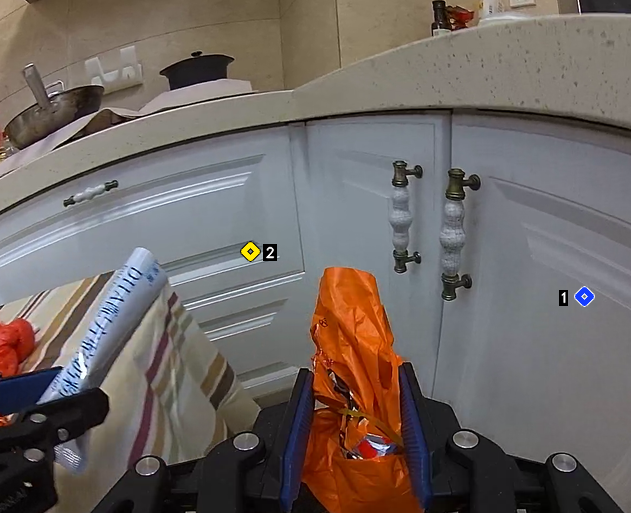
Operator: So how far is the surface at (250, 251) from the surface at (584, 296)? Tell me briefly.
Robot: Roughly 59.7 cm.
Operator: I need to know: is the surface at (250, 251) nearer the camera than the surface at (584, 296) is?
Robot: No.
